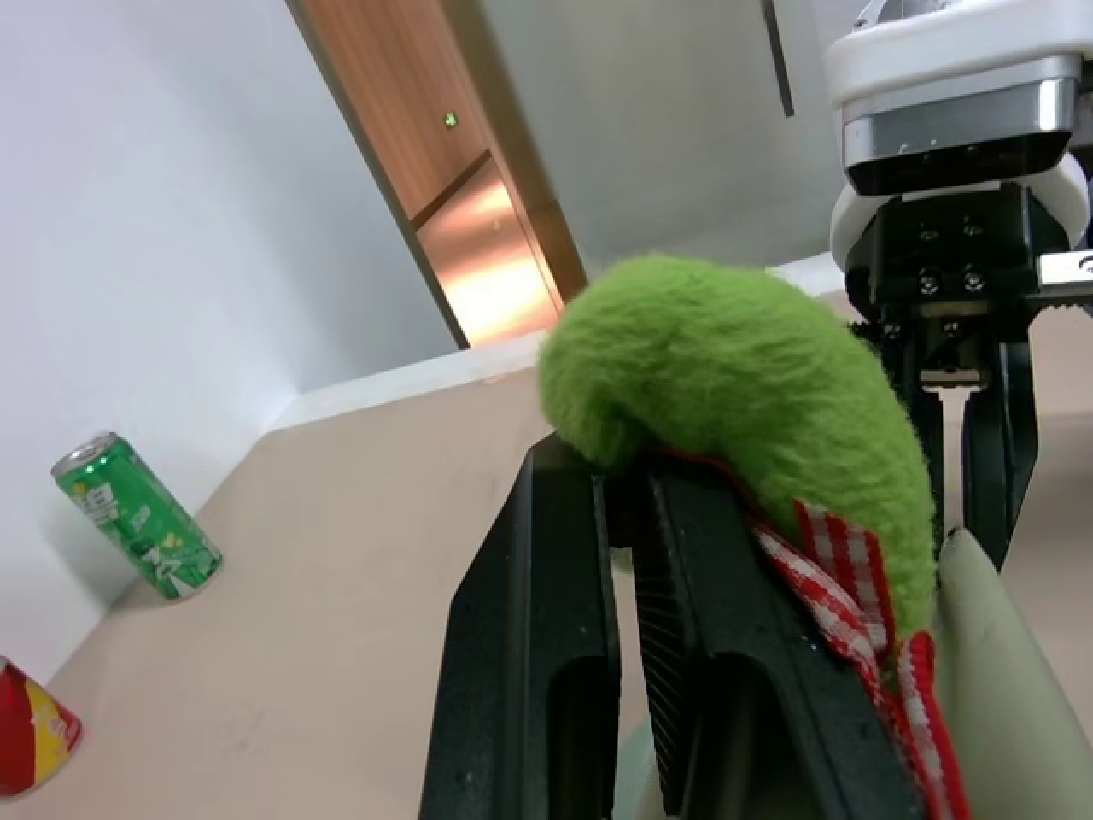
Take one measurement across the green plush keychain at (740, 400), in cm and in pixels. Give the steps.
Actual span ≈ 4.6 cm
Edges: (570, 304), (933, 509)
Span in pixels = √((933 - 570)² + (509 - 304)²) = 417 px
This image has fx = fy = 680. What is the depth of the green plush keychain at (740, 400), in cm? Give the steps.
Depth = focal length × actual span / span in pixels = 680 × 4.6 / 417 = 7.5 cm
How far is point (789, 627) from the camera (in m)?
0.060
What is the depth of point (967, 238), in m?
0.171
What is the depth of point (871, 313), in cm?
20.3
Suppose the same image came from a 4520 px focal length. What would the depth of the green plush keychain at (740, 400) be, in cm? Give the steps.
Depth = focal length × actual span / span in pixels = 4520 × 4.6 / 417 = 49.9 cm
